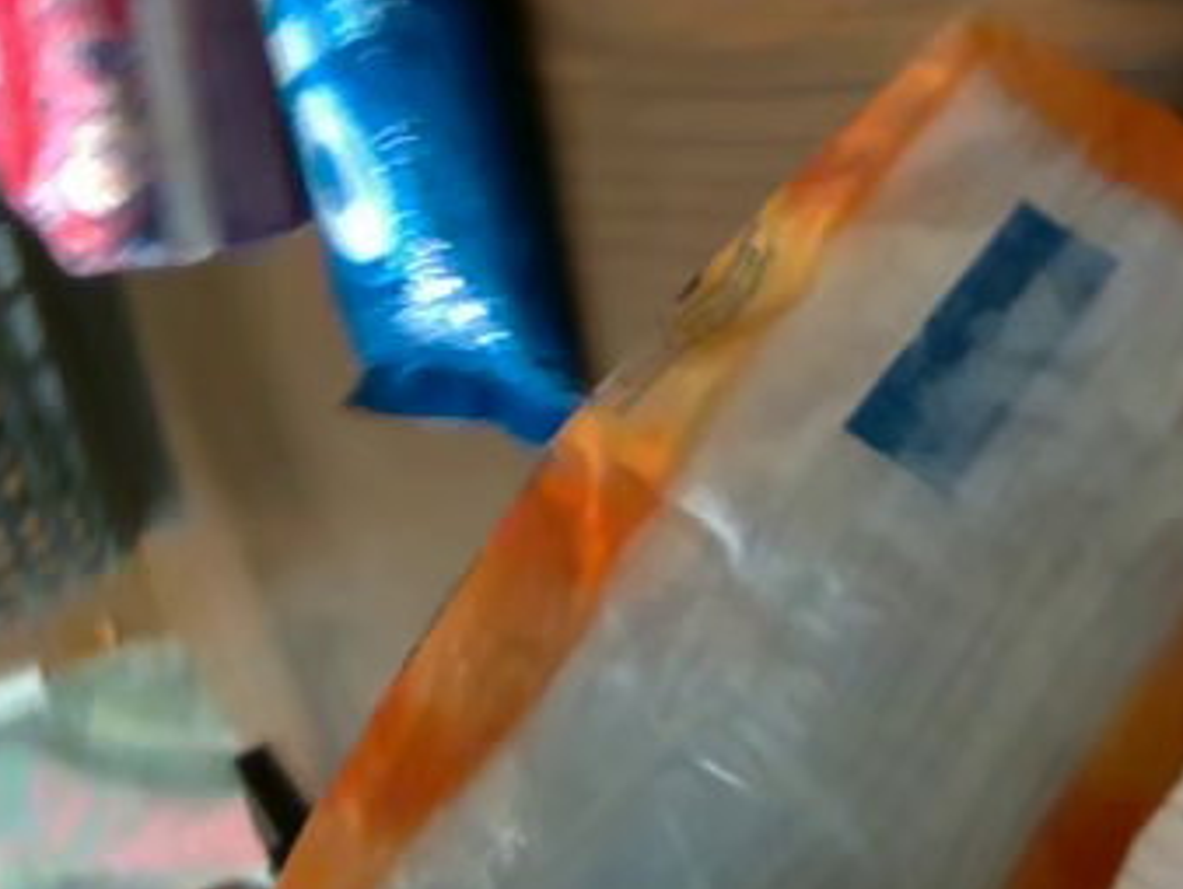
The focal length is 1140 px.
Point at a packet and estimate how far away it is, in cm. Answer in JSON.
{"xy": [824, 673], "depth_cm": 5.9}
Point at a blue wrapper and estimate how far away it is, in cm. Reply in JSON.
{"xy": [425, 183], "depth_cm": 17.8}
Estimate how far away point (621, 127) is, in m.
0.17
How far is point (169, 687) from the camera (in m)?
1.07
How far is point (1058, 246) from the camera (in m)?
0.06
